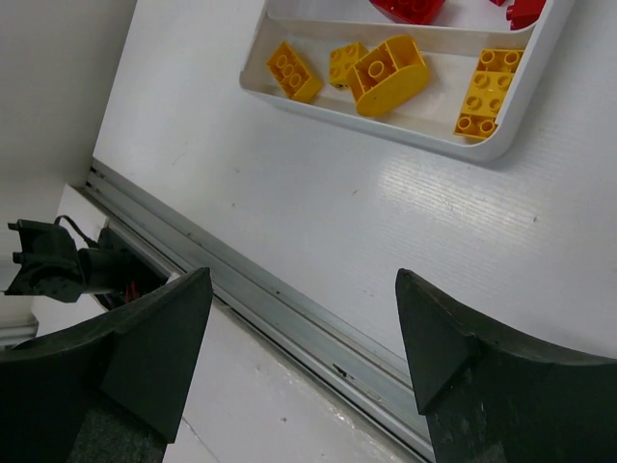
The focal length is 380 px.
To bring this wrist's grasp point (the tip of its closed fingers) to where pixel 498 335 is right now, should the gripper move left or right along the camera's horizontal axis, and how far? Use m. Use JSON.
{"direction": "right", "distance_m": 0.046}

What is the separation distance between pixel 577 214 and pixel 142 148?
0.56 meters

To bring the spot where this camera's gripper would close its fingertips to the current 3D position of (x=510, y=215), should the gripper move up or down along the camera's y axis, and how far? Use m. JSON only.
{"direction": "up", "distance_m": 0.028}

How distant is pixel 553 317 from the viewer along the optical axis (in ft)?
0.79

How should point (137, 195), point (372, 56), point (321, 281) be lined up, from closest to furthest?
point (372, 56), point (321, 281), point (137, 195)

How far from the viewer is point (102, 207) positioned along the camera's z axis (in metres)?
0.64

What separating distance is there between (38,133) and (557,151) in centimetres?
77.7

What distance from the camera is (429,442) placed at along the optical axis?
105 mm

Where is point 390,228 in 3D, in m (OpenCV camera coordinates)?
(0.062, -0.001, 0.317)

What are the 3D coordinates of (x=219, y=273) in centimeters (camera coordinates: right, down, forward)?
(-11.6, 5.3, 45.0)

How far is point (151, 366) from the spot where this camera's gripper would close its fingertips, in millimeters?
66

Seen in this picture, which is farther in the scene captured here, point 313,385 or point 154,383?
point 313,385

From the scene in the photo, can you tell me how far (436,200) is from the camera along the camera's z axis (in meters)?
0.30

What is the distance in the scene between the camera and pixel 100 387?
0.07 meters

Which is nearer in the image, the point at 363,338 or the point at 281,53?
the point at 363,338

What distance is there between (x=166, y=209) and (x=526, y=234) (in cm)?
44.6

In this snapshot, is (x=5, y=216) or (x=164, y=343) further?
(x=5, y=216)

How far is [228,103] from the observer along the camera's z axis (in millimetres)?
463

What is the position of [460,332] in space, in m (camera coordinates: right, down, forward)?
(0.032, 0.023, 0.085)

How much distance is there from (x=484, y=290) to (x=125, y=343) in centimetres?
24.6

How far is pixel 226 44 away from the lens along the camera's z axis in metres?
0.48

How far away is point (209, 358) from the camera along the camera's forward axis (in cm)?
42.6

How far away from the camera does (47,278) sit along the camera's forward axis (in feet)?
1.41

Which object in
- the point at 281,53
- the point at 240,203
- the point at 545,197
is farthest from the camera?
the point at 240,203

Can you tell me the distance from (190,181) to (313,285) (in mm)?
240

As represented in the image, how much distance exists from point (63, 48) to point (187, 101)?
31.6cm

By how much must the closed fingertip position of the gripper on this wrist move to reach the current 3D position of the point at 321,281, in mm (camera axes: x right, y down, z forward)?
(10, 30, 205)
